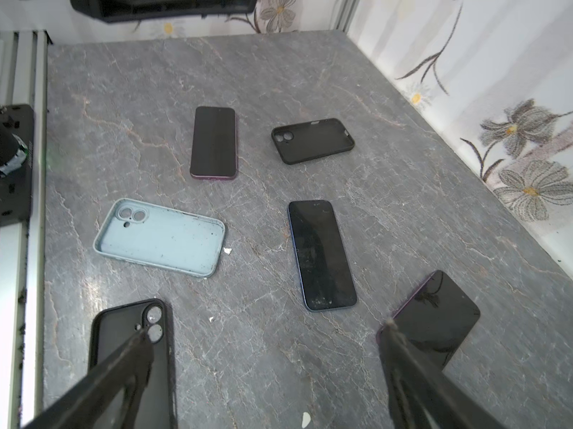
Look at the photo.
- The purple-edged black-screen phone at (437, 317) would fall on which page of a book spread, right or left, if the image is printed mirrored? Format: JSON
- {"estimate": "left"}
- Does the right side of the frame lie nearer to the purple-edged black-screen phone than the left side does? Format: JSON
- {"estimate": "yes"}
